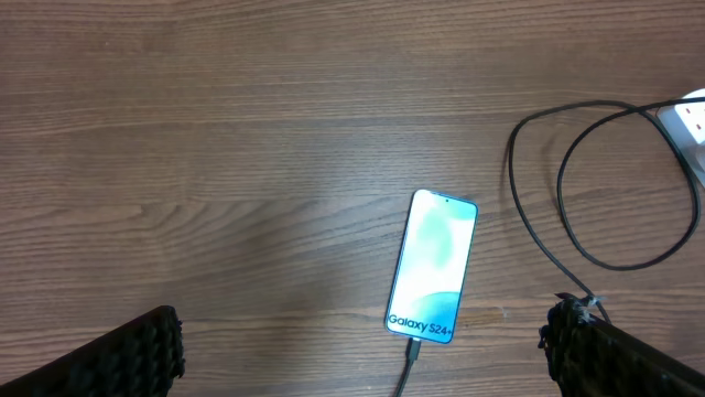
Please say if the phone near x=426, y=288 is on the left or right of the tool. right
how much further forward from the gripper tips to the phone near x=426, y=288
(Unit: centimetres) 23.7
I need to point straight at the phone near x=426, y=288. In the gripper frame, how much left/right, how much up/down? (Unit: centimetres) 8.0 right, 18.6 down
